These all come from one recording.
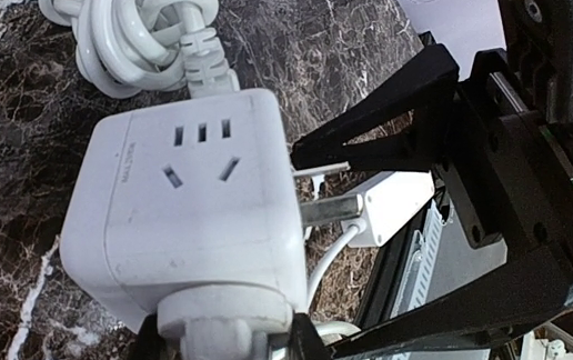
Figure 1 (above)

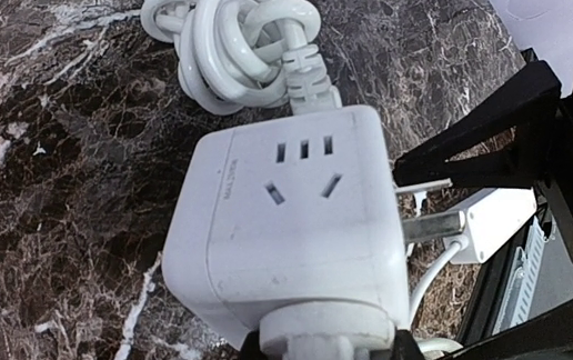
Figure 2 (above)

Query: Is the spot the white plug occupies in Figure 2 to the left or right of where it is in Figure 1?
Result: right
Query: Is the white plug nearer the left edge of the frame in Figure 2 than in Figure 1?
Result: no
